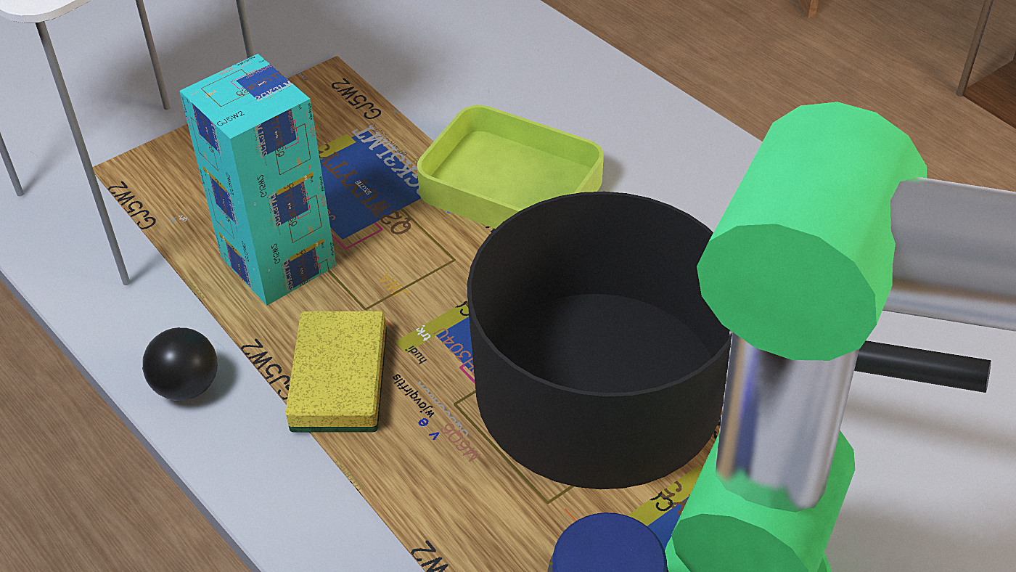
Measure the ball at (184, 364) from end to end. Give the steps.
Real size ≈ 5.5 cm
Edges: (142, 364), (217, 364)
Size in pixels = 217 - 142 = 75 px
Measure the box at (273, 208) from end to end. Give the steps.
Real size ≈ 19.6 cm
Edges: (237, 64), (293, 289)
Size in pixels = √((293 - 237)² + (289 - 64)²) = 232 px
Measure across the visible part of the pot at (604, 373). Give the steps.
Real size ≈ 22.8 cm
Edges: (588, 191), (615, 488)
Size in pixels = √((615 - 588)² + (488 - 191)²) = 298 px
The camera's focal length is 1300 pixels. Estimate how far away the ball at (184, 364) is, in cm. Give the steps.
Distance = focal length · real size / size in pixels = 1300 · 5.5 / 75 = 95.3 cm
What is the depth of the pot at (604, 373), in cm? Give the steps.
Distance = focal length · real size / size in pixels = 1300 · 22.8 / 298 = 99.5 cm
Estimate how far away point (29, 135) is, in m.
1.240
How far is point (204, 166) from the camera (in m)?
1.032
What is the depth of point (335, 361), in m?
1.013
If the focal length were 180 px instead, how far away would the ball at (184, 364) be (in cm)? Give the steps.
Distance = focal length · real size / size in pixels = 180 · 5.5 / 75 = 13.2 cm
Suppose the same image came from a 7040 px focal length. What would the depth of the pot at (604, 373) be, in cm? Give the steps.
Distance = focal length · real size / size in pixels = 7040 · 22.8 / 298 = 538.6 cm
